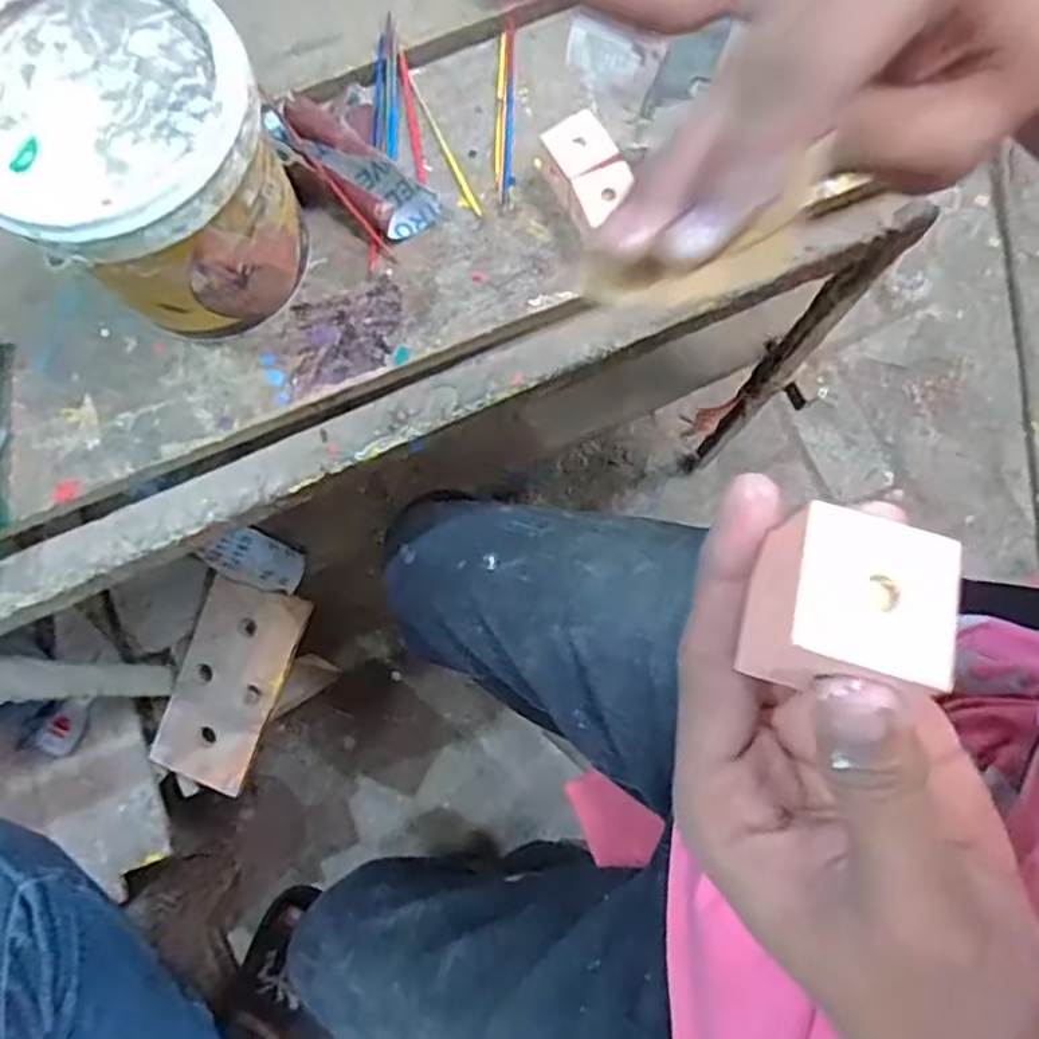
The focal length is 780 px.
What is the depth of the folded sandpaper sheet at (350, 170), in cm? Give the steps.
Opposite edges: (264, 104), (429, 228)
Actual size ≈ 11.4 cm
Size in the image = sqrt((429 - 264)^2 + (228 - 104)^2) = 206 px
Distance from the camera = focal length * actual size / size in the image = 780 * 11.4 / 206 = 43.2 cm
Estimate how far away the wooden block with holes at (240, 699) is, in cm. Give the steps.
Opposite edges: (266, 592), (191, 780)
Actual size ≈ 18.2 cm
Size in the image = sqrt((266 - 191)^2 + (780 - 592)^2) = 202 px
Distance from the camera = focal length * actual size / size in the image = 780 * 18.2 / 202 = 70.3 cm
